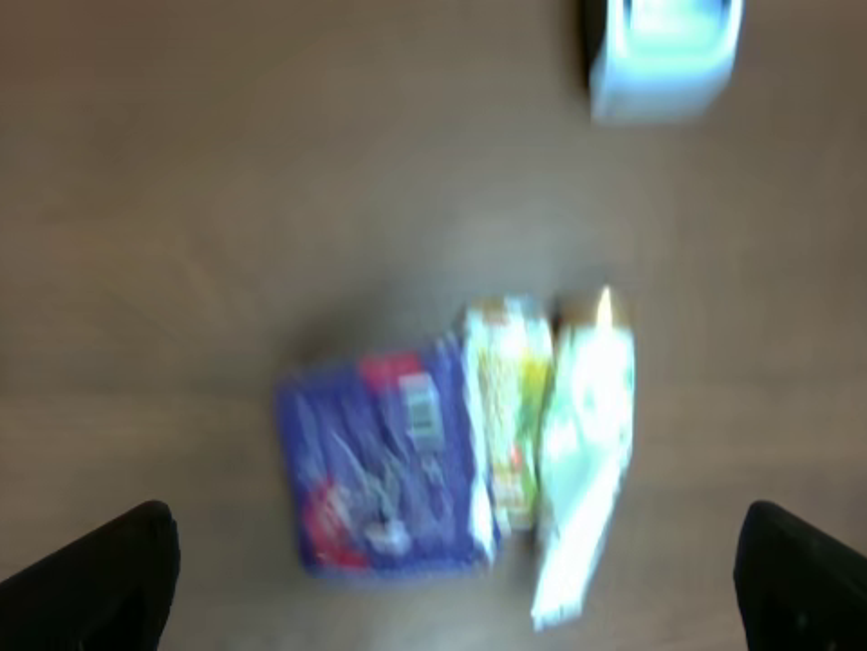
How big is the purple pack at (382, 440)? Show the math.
Actual span ≈ 12.2 cm
Edge pixels: (368, 357), (405, 576)
Apparent span = √((405 − 368)² + (576 − 357)²) = 222 px
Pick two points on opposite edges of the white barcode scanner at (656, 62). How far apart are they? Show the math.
Actual span ≈ 9.4 cm
Edge pixels: (589, 62), (732, 62)
Apparent span = 732 − 589 = 143 px
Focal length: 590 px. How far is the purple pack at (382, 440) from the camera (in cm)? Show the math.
Depth = focal length × actual span ÷ apparent span = 590 × 12.2 ÷ 222 = 32.4 cm
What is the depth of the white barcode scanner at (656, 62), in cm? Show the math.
Depth = focal length × actual span ÷ apparent span = 590 × 9.4 ÷ 143 = 38.8 cm
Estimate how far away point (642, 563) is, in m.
0.415
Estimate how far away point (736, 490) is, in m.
0.421
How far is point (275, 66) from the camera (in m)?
0.407
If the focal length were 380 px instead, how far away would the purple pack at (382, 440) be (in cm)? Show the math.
Depth = focal length × actual span ÷ apparent span = 380 × 12.2 ÷ 222 = 20.9 cm
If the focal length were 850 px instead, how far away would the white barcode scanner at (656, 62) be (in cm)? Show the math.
Depth = focal length × actual span ÷ apparent span = 850 × 9.4 ÷ 143 = 55.9 cm
